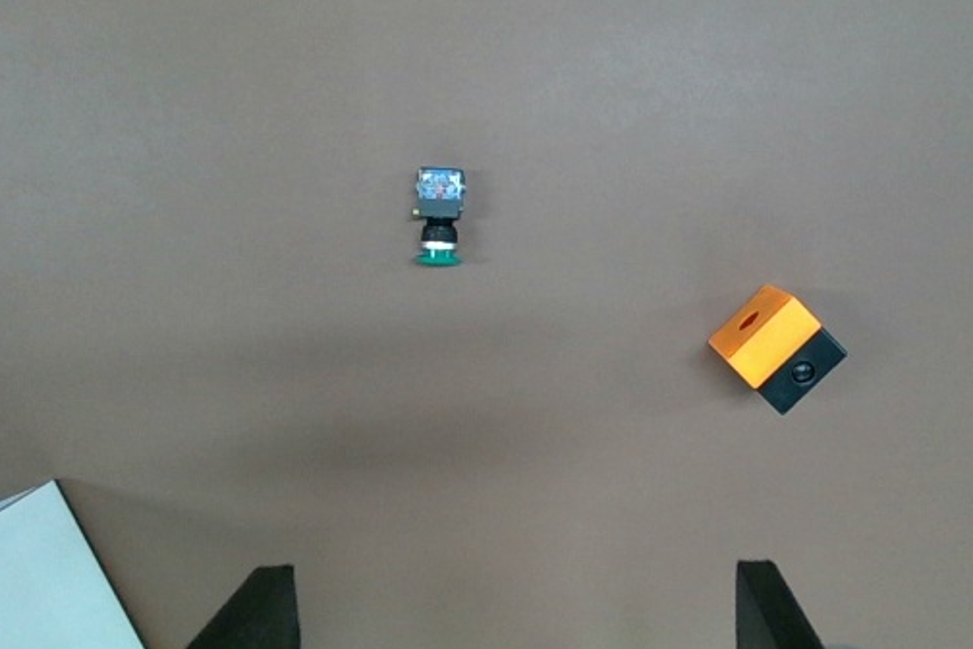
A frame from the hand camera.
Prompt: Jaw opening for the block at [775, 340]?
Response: 8.7 cm

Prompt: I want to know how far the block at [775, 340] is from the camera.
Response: 57.7 cm

